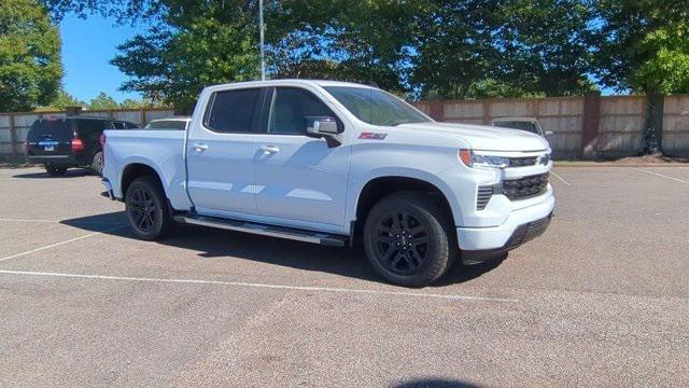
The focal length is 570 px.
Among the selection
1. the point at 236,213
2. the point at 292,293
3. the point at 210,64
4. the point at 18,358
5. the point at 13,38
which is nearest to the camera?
the point at 18,358

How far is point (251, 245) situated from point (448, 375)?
4.16 m

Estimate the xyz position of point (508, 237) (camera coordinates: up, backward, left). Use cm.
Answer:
(-39, -512, -146)

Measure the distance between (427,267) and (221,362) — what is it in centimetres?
217

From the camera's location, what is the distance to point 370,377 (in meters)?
3.65

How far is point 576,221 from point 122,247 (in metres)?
6.47

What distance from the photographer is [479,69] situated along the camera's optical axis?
83.7 feet

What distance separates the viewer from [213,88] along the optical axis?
702 cm

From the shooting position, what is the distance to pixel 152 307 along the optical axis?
16.4 ft

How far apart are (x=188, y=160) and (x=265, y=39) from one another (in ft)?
58.5

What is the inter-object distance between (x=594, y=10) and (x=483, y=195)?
69.0 ft

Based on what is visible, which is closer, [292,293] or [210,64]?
[292,293]

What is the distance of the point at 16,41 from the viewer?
3775 cm

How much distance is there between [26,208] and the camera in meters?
11.0

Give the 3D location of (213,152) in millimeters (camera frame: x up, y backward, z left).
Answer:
(479, -6641, 1512)

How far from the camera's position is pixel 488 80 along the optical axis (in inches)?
1096

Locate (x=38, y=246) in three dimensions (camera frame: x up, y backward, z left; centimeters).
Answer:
(-68, -751, 400)

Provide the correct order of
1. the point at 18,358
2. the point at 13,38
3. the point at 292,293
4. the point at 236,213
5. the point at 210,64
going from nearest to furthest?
the point at 18,358 < the point at 292,293 < the point at 236,213 < the point at 210,64 < the point at 13,38

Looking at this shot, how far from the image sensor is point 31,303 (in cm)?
521

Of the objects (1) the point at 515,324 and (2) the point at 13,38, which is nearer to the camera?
(1) the point at 515,324

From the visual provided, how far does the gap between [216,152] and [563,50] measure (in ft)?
69.6

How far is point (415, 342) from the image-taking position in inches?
165

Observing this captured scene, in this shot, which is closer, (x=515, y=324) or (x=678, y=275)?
(x=515, y=324)
